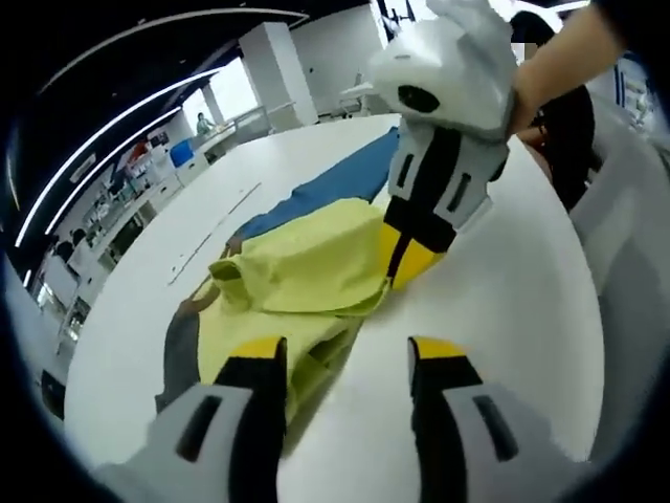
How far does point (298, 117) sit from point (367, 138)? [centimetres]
Just about 403.2cm.

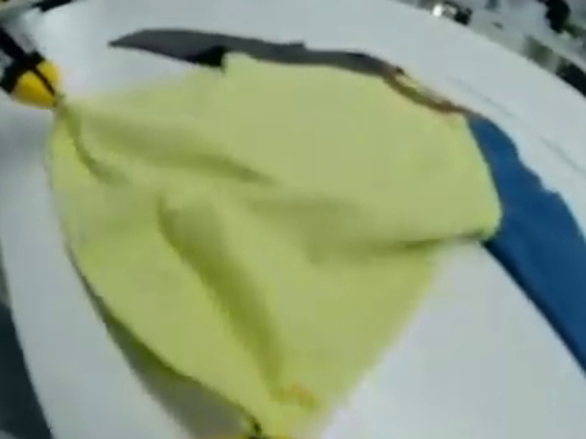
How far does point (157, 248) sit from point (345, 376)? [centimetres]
Just about 12.9cm.

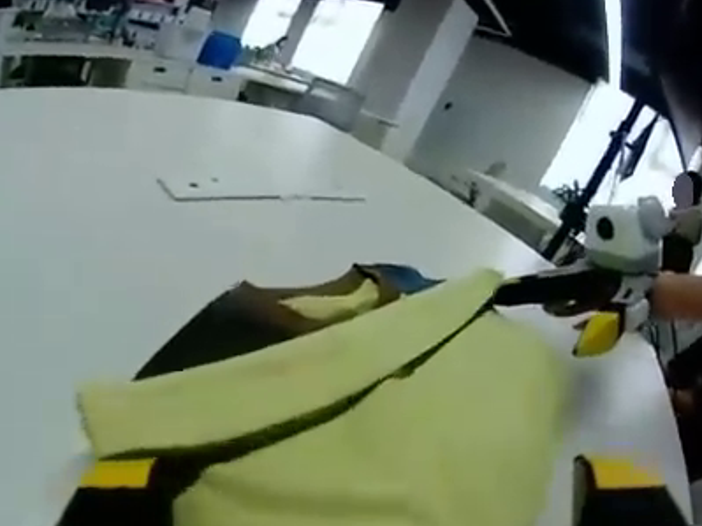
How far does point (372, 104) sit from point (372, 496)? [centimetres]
Just about 473.9cm.

